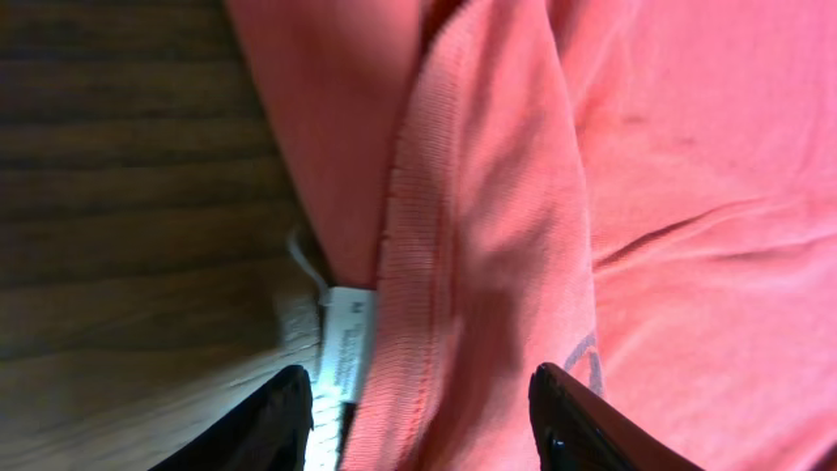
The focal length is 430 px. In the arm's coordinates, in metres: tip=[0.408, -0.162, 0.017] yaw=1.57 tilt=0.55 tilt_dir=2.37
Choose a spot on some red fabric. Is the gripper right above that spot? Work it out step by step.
Red fabric: pixel (553, 151)
Spot straight below the gripper: (392, 360)
Offset right in the image ≈ 0.047 m
Offset up in the image ≈ 0.056 m
Image right, in the arm's axes = (cos(yaw), sin(yaw)) = (cos(1.57), sin(1.57)) = (0.001, 1.000)
Image up, in the arm's axes = (-sin(yaw), cos(yaw)) = (-1.000, 0.001)
Move = offset right × image right + offset up × image up = 0.047 × (0.001, 1.000) + 0.056 × (-1.000, 0.001) = (-0.056, 0.047) m
Goal = tip + move = (0.408, -0.162) + (-0.056, 0.047) = (0.352, -0.115) m
Length of the move = √((-0.056)² + 0.047²) = 0.073 m
Lined up (within 0.02 m)? 0.073 ≥ 0.02, so no
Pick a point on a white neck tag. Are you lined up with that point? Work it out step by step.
White neck tag: pixel (349, 314)
Spot straight below the gripper: (392, 360)
Offset right in the image ≈ -0.011 m
Offset up in the image ≈ 0.012 m
Image right, in the arm's axes = (cos(yaw), sin(yaw)) = (cos(1.57), sin(1.57)) = (0.001, 1.000)
Image up, in the arm's axes = (-sin(yaw), cos(yaw)) = (-1.000, 0.001)
Move = offset right × image right + offset up × image up = -0.011 × (0.001, 1.000) + 0.012 × (-1.000, 0.001) = (-0.012, -0.011) m
Goal = tip + move = (0.408, -0.162) + (-0.012, -0.011) = (0.396, -0.173) m
Length of the move = √((-0.012)² + (-0.011)²) = 0.016 m
Lined up (within 0.02 m)? 0.016 < 0.02, so yes
